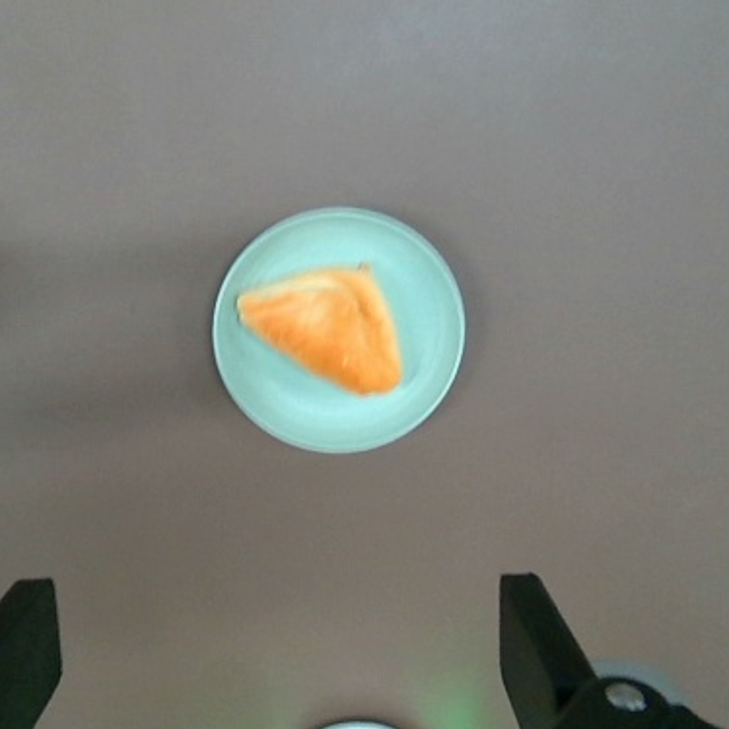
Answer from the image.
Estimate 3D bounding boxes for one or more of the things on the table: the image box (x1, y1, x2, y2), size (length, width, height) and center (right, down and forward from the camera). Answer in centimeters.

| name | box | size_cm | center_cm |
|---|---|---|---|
| light green plate | [214, 208, 465, 453] | [19.8, 19.6, 2.0] | [-2.0, -2.6, 61.0] |

